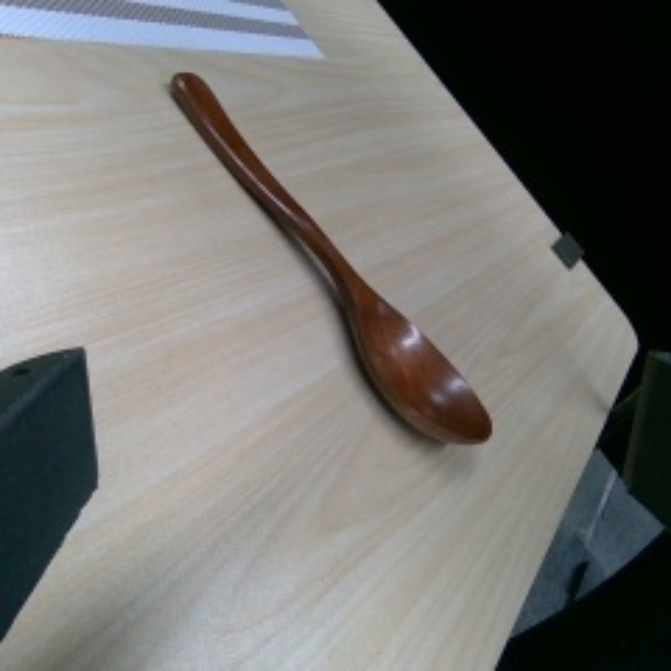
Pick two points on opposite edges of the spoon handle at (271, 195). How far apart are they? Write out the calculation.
Physical size ≈ 10.7 cm
Endpoints: (177, 77), (348, 291)
Size in the image = √((348 - 177)² + (291 - 77)²) = 274 px
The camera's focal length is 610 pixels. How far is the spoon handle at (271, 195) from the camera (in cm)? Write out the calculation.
Distance = focal length · physical size / size in the image = 610 · 10.7 / 274 = 23.8 cm
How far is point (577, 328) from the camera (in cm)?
37.2
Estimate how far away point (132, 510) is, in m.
0.143
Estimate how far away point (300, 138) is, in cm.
28.5
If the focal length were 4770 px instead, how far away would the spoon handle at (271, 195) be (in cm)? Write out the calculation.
Distance = focal length · physical size / size in the image = 4770 · 10.7 / 274 = 186.3 cm
